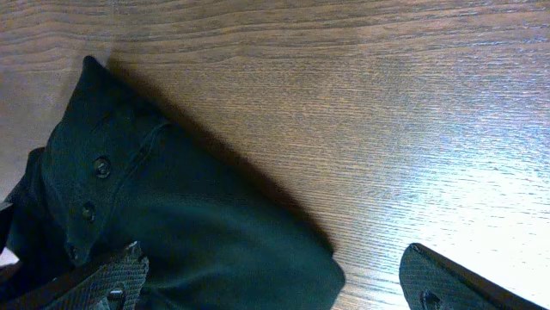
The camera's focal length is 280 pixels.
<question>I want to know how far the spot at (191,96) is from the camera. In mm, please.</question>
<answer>188 mm</answer>
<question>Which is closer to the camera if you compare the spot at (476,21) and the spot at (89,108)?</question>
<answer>the spot at (476,21)</answer>
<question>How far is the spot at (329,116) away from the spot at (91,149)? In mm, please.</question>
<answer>146 mm</answer>
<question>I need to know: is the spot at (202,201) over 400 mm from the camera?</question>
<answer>no</answer>
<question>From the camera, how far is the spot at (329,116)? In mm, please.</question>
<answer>163 mm</answer>
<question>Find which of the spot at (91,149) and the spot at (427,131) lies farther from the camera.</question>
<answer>the spot at (91,149)</answer>
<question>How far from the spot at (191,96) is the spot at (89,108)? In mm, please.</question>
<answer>63 mm</answer>
